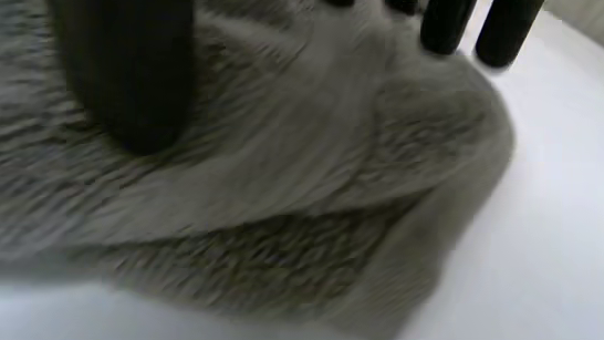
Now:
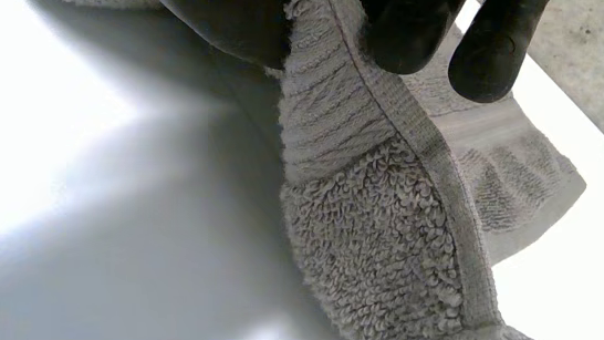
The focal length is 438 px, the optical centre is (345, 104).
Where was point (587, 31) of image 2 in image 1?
out of view
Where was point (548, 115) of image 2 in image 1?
out of view
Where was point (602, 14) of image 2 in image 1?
out of view
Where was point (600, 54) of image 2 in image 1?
out of view
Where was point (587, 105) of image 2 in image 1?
out of view
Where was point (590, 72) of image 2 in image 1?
out of view
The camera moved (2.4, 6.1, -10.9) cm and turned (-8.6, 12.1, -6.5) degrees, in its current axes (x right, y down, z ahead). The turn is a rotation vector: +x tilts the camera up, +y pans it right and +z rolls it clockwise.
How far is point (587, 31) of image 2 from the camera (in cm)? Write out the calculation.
In image 1: out of view, so can't triangulate
Depth ≈ 58.9 cm
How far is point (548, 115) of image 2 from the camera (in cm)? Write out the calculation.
In image 1: out of view, so can't triangulate
Depth ≈ 52.3 cm
